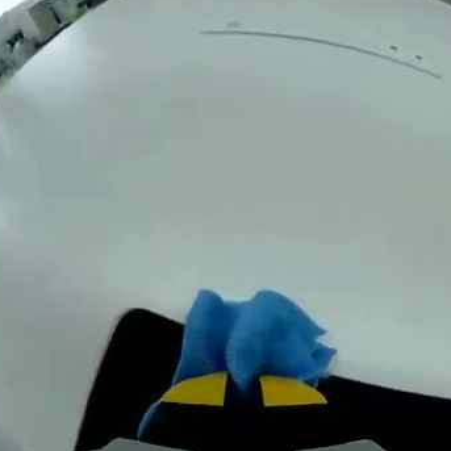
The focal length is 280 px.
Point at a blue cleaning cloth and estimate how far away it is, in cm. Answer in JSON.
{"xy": [255, 337], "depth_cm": 11.0}
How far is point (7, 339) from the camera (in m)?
0.16
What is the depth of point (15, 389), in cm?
14.1
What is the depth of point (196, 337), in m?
0.12
